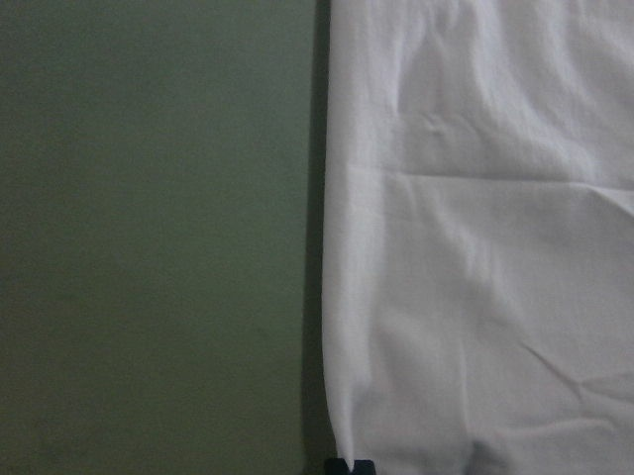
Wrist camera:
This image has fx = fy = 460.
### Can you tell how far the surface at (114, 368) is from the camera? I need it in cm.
14.8 cm or so.

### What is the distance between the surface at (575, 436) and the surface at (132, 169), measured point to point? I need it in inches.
Somewhere around 7.3 in.

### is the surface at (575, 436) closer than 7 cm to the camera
no

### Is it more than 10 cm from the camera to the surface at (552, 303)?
yes

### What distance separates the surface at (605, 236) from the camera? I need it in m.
It's about 0.179 m away.

